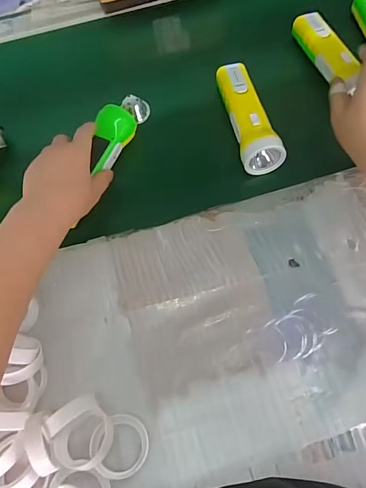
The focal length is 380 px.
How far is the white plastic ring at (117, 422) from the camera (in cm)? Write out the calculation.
Edges: (110, 416), (110, 487)
Physical span ≈ 6.9 cm
Span in pixels = 487 - 416 = 71 px
Distance from the camera = focal length * physical span / span in pixels = 380 * 6.9 / 71 = 36.9 cm
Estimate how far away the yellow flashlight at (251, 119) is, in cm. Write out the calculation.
Edges: (232, 63), (269, 173)
Physical span ≈ 15.2 cm
Span in pixels = sqrt((269 - 232)^2 + (173 - 63)^2) = 116 px
Distance from the camera = focal length * physical span / span in pixels = 380 * 15.2 / 116 = 49.8 cm
